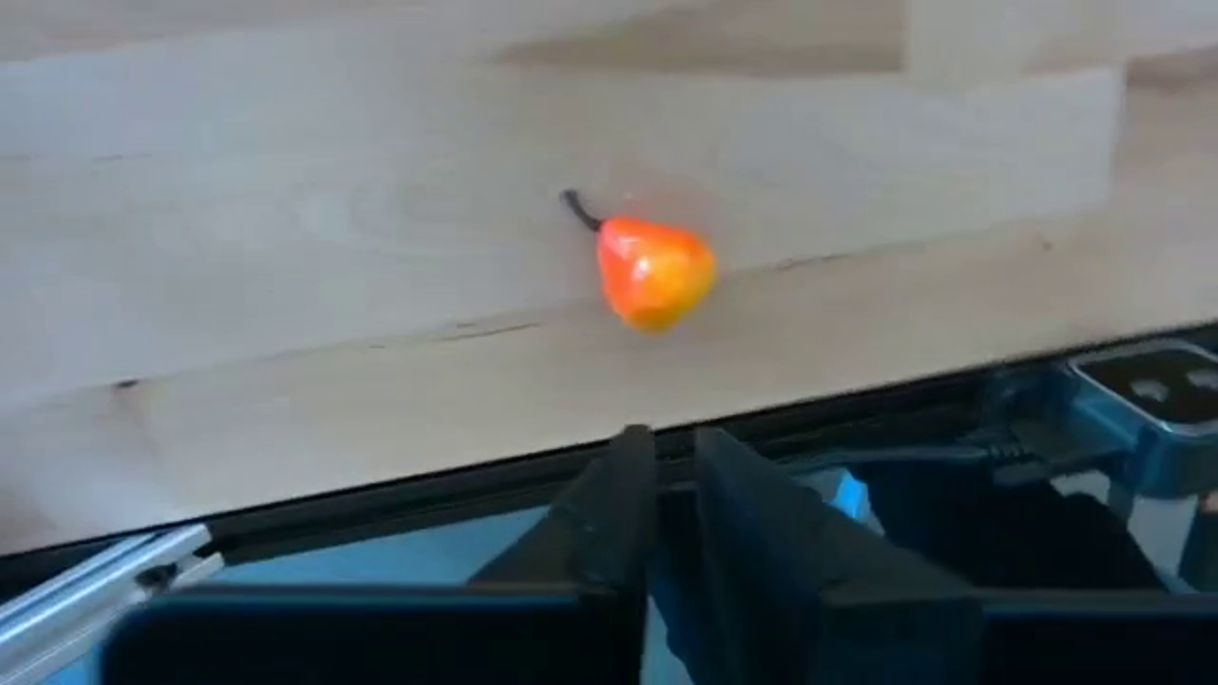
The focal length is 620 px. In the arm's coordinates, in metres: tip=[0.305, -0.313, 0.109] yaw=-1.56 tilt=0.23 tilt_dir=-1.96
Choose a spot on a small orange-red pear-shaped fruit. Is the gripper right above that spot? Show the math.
Small orange-red pear-shaped fruit: pixel (653, 255)
Going straight down, the gripper lands at: (574, 270)
Gap right in the image ~ 0.020 m
Gap up in the image ~ 0.010 m
Image right, in the arm's axes = (cos(yaw), sin(yaw)) = (cos(-1.56), sin(-1.56)) = (0.011, -1.000)
Image up, in the arm's axes = (-sin(yaw), cos(yaw)) = (1.000, 0.011)
Move = gap right * image right + gap up * image up = 0.020 * (0.011, -1.000) + 0.010 * (1.000, 0.011) = (0.010, -0.020) m
Goal = tip + move = (0.305, -0.313) + (0.010, -0.020) = (0.315, -0.333) m
Distance to move = sqrt(0.010**2 + (-0.020)**2) = 0.022 m
Lined up (within 0.02 m)? 0.022 >= 0.02, so no
